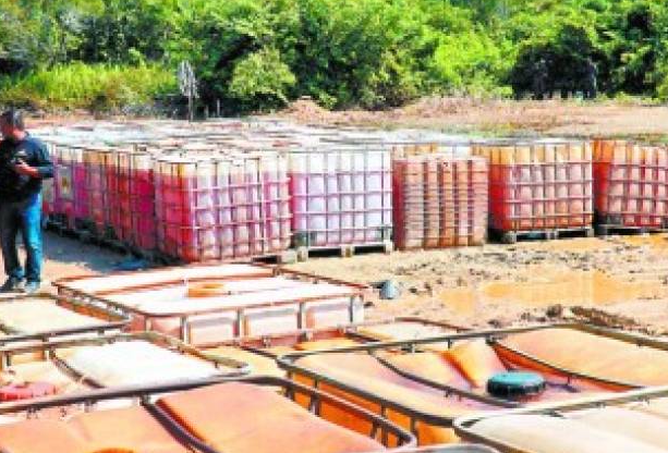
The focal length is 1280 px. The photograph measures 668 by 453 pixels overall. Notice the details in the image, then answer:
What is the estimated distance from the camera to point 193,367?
5253 millimetres

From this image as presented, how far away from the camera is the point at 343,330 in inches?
281

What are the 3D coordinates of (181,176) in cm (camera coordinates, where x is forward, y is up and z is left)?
(1550, 60, 184)

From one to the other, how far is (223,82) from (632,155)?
3140 centimetres

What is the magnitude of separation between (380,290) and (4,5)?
43.5 meters

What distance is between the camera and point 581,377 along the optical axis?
5511 mm

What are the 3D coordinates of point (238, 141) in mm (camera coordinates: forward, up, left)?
(19884, 1318, 1483)

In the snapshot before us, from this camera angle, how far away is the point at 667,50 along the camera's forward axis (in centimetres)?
5054

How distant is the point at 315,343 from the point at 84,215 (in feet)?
40.1

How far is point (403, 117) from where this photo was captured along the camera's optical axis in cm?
4772

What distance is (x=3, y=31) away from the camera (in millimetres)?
53867

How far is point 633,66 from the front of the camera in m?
50.9

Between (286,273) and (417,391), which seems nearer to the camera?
(417,391)

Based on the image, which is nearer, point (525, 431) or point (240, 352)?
point (525, 431)

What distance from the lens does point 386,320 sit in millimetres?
7541

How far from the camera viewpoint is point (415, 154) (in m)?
18.0

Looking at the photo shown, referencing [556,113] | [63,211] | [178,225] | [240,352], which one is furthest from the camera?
[556,113]

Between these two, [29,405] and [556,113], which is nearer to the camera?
[29,405]

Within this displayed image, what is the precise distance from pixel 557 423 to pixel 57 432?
1.70 metres

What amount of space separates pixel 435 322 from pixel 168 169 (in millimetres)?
9260

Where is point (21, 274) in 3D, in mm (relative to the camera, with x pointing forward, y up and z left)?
(12753, -484, 3122)

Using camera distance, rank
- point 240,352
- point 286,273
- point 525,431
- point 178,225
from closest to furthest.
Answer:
point 525,431 → point 240,352 → point 286,273 → point 178,225

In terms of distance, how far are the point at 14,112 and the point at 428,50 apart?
134 ft
